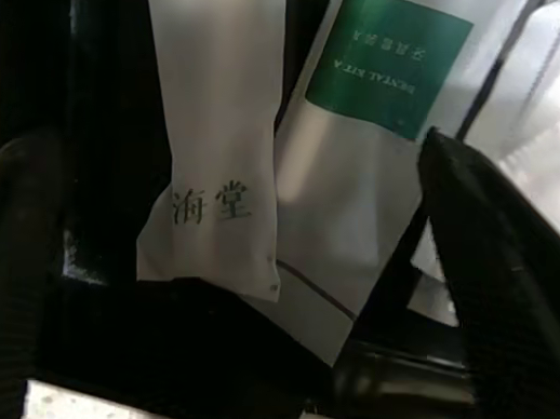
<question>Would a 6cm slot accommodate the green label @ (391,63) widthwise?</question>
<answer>yes</answer>
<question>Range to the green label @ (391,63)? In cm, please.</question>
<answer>The camera is 15.3cm from the green label @ (391,63).</answer>
